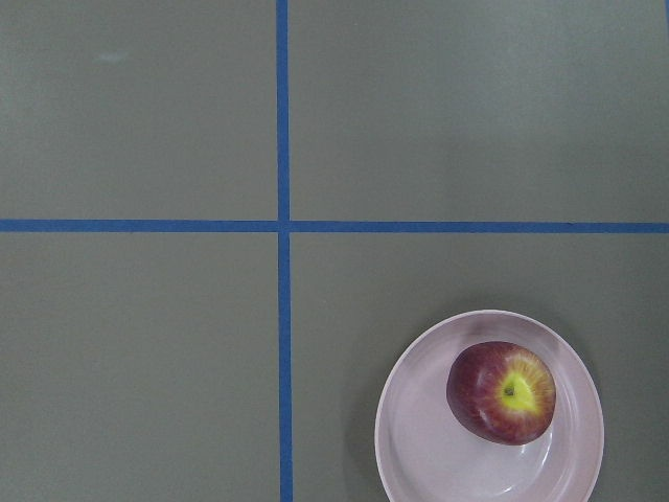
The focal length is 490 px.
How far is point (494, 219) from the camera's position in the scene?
0.443m

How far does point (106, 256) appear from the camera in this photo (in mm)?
390

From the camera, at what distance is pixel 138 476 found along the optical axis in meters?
0.378

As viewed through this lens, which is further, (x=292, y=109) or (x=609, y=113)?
(x=609, y=113)

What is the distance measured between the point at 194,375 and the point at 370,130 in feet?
0.846

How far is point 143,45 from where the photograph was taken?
1.348 feet

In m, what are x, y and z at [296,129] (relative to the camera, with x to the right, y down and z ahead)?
(-0.033, -0.108, 0.424)

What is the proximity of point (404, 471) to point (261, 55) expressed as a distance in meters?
0.373

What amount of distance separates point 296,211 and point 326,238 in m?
0.035

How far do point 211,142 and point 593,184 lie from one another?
0.355m

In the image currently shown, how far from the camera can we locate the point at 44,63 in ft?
1.304

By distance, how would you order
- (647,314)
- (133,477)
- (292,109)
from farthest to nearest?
(647,314)
(292,109)
(133,477)

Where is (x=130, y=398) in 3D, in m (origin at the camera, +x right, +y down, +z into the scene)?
(-0.161, 0.115, 0.383)

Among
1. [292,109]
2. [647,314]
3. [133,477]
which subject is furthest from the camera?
[647,314]

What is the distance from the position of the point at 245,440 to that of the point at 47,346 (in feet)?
0.562

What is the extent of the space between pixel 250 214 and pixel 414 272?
15.1cm

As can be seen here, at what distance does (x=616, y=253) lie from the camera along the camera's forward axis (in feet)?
1.502

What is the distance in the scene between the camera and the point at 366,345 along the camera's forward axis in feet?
1.361

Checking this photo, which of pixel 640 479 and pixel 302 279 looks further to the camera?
pixel 640 479

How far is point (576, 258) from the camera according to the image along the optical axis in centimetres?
45.1

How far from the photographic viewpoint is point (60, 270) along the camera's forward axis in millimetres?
384

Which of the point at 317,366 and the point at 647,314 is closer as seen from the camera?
the point at 317,366

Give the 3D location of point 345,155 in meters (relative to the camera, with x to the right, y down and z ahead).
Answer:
(0.010, -0.086, 0.428)
